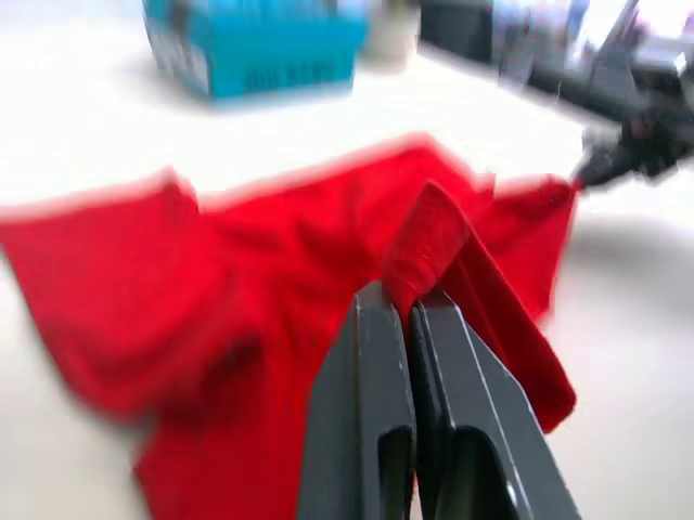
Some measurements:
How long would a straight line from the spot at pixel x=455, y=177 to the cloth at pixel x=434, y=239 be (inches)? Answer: I'd say 13.3 inches.
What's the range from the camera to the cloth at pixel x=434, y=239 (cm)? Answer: About 8.5 centimetres from the camera.
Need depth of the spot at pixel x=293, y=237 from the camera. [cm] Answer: Maybe 28.4 centimetres.
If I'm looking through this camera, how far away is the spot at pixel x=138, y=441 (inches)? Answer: About 7.2 inches from the camera.
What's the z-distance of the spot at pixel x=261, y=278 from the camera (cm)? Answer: Estimated at 24.8 centimetres.
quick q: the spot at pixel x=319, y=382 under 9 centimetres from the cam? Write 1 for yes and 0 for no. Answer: 1
